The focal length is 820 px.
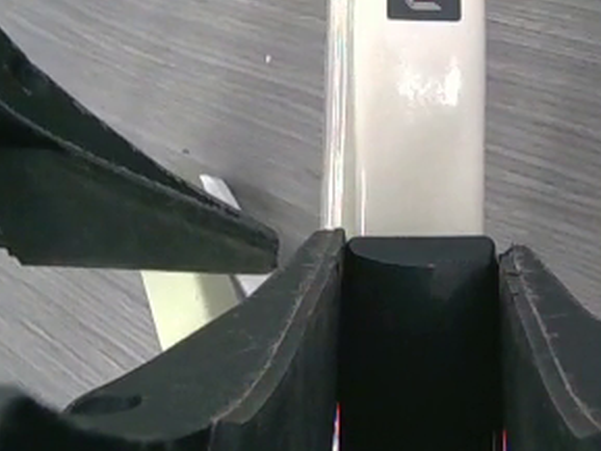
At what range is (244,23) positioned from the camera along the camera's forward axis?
1.229ft

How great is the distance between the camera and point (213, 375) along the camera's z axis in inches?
3.46

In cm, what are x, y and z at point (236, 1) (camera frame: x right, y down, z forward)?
(-2.9, -10.4, 38.0)

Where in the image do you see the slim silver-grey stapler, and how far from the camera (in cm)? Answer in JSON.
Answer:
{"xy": [414, 17], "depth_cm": 14.1}

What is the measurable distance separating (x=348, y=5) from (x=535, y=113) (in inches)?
6.03

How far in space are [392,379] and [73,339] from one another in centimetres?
31.3

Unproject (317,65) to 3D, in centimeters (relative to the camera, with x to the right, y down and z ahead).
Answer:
(0.8, -6.8, 34.5)

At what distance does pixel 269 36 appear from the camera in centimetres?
36.4

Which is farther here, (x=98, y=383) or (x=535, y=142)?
(x=98, y=383)

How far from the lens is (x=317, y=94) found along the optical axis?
34.4 centimetres

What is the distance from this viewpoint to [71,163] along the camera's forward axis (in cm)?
18.5

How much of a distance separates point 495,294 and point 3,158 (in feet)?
0.362

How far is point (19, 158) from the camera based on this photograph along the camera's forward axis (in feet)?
0.601

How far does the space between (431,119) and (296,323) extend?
51mm

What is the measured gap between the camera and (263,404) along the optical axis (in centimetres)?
8.3

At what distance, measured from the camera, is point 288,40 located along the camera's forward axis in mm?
357

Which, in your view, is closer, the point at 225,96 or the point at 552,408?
the point at 552,408

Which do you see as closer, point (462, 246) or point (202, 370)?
point (202, 370)
